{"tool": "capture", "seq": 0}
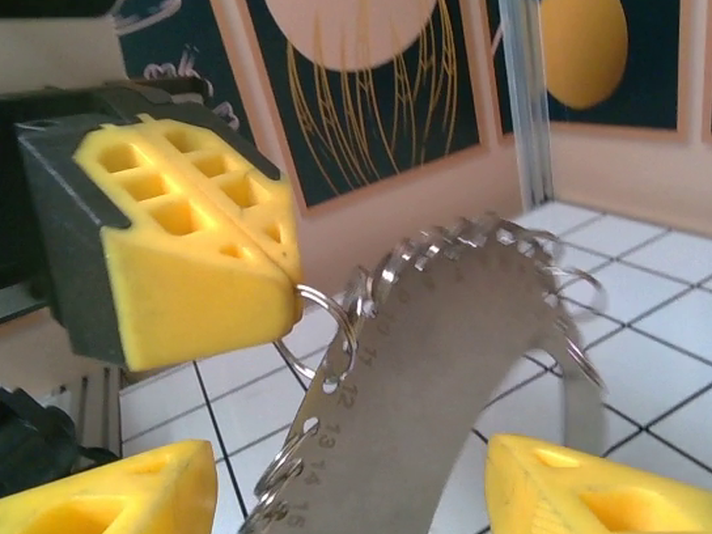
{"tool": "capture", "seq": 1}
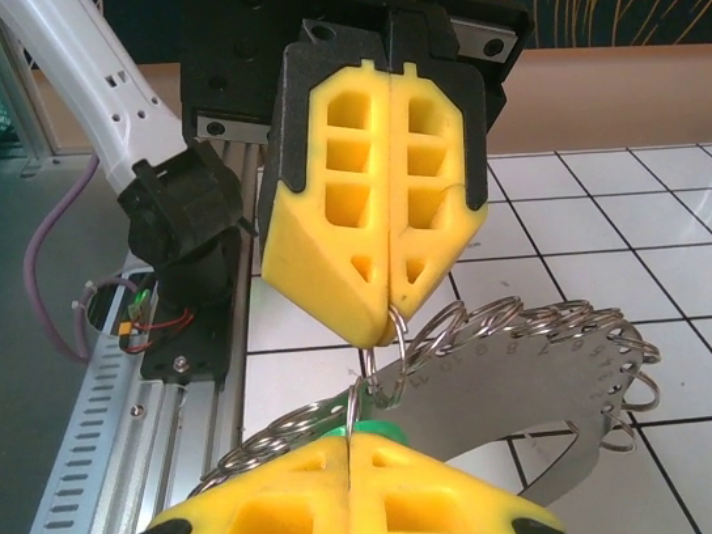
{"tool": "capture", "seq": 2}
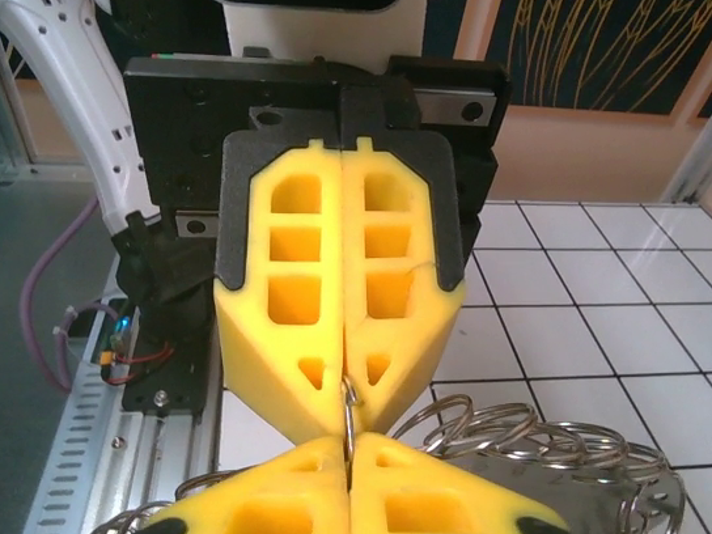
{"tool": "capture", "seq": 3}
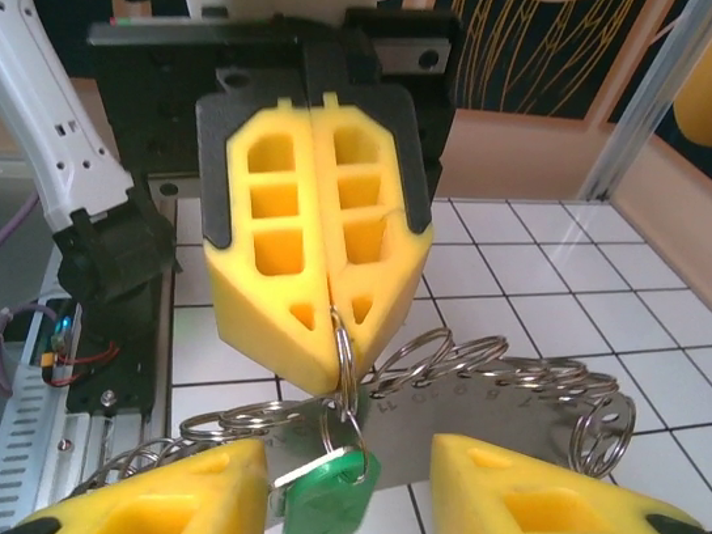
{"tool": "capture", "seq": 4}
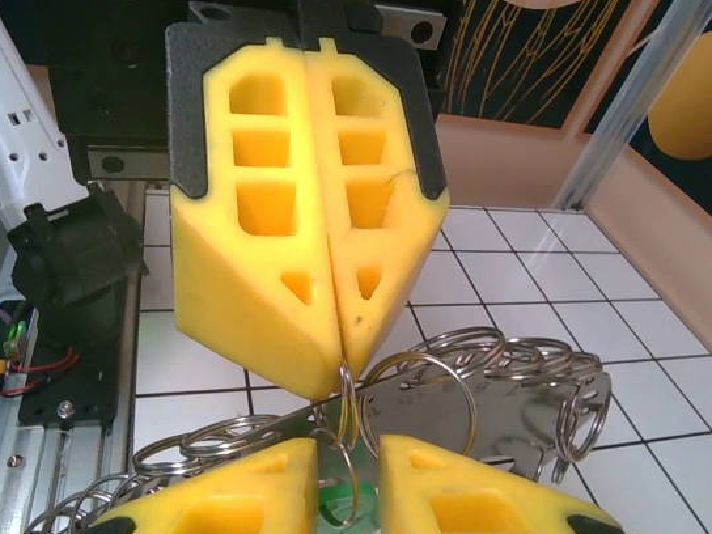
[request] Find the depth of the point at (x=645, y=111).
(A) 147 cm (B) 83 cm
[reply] B
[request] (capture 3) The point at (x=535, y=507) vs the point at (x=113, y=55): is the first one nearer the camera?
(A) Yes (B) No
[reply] A
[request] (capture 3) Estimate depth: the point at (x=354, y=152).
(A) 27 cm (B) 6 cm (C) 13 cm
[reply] C
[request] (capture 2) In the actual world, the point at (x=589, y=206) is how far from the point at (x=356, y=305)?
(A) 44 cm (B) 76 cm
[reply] B
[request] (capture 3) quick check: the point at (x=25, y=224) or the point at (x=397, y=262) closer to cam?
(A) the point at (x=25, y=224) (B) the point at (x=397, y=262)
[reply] B
